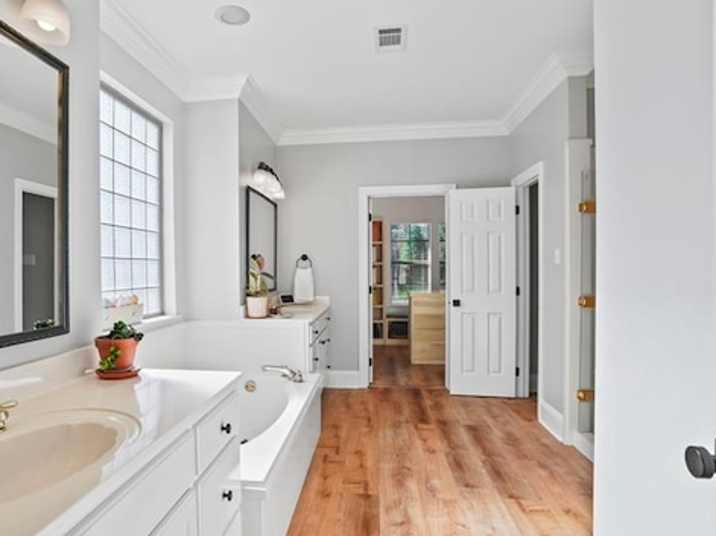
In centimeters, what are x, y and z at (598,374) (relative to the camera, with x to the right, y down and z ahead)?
(80, 36, 161)

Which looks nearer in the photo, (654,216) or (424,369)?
(654,216)

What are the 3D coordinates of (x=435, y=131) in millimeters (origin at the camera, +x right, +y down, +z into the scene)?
(743, -1350, 4527)

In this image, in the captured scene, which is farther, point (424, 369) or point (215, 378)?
point (424, 369)

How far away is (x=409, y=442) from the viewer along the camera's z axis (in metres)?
3.19

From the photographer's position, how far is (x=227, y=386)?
1.36 meters

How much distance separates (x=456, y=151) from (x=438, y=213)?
282 cm

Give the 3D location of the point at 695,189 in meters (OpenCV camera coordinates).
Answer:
(0.79, -0.19, 1.16)

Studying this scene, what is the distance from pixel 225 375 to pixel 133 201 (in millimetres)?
1716

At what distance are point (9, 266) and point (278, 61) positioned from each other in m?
2.31

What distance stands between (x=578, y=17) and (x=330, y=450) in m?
2.97

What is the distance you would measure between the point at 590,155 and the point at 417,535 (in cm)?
258

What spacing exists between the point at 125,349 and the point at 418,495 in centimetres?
177

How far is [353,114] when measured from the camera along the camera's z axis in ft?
13.4

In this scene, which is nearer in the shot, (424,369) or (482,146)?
(482,146)

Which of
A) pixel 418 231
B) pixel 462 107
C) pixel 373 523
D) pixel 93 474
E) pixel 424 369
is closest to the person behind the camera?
pixel 93 474

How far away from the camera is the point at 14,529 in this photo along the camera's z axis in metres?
0.58

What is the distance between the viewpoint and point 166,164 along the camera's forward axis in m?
3.06

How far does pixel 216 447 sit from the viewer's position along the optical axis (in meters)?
1.31

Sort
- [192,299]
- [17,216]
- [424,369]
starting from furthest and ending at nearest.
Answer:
[424,369]
[192,299]
[17,216]

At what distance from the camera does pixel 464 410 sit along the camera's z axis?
395 centimetres

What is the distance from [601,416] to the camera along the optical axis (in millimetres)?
1602

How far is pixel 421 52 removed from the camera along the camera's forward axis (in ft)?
9.60
